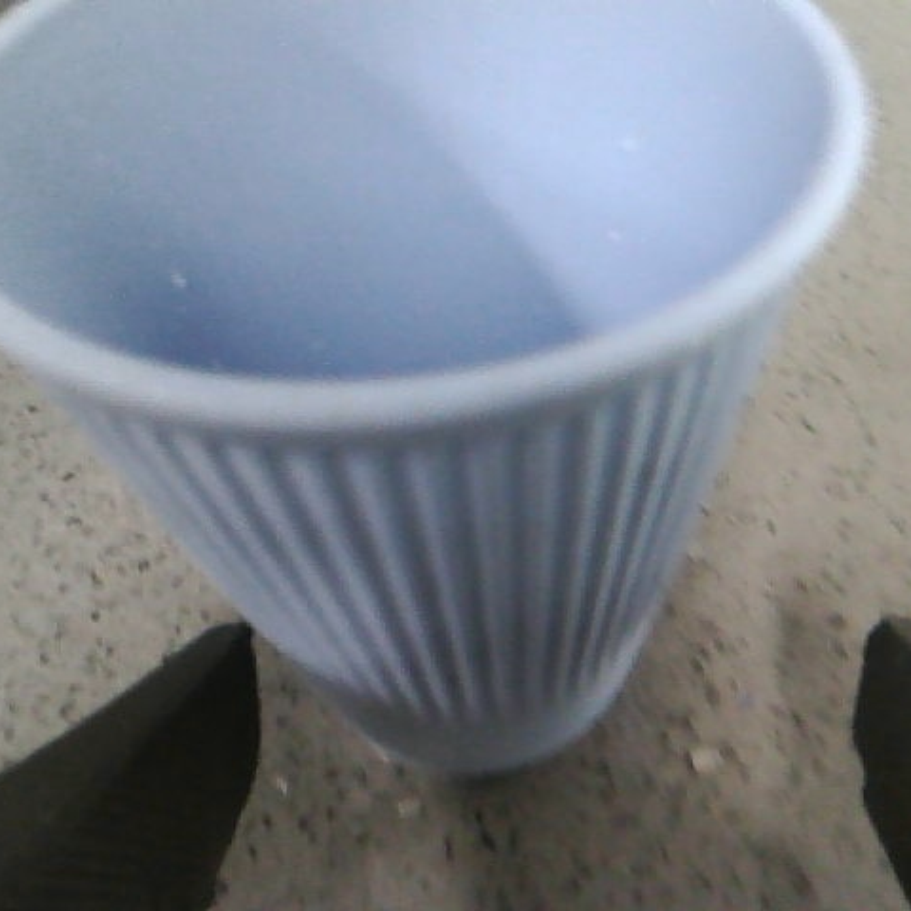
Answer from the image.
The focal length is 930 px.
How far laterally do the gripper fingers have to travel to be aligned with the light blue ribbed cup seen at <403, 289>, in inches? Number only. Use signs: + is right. -1.0
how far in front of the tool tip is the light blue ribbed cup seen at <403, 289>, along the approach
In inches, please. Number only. 1.6
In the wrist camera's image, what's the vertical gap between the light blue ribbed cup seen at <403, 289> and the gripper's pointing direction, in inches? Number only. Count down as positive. -1.7
